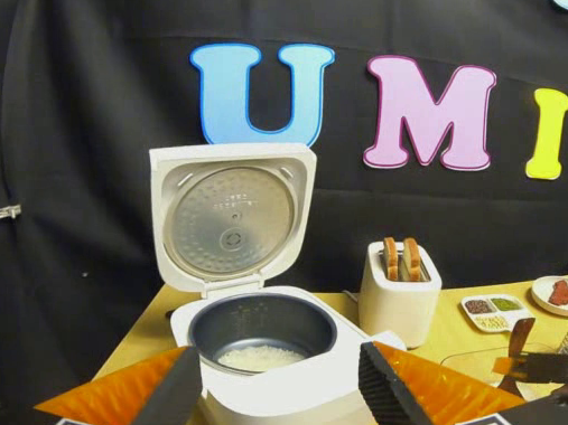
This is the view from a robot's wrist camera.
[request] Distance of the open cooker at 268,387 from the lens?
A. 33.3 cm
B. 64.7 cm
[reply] A. 33.3 cm
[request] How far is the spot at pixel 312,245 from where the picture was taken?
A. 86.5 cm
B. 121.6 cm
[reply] A. 86.5 cm
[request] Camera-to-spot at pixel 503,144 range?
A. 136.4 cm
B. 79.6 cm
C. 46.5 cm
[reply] B. 79.6 cm
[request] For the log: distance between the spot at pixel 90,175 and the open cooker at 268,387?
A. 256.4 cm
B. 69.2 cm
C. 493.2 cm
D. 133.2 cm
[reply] B. 69.2 cm
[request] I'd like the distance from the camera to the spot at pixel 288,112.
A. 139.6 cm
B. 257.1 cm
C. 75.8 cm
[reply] C. 75.8 cm
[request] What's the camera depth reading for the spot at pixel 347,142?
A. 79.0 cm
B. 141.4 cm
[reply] A. 79.0 cm
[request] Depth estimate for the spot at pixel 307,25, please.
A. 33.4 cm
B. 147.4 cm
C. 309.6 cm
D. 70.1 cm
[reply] D. 70.1 cm
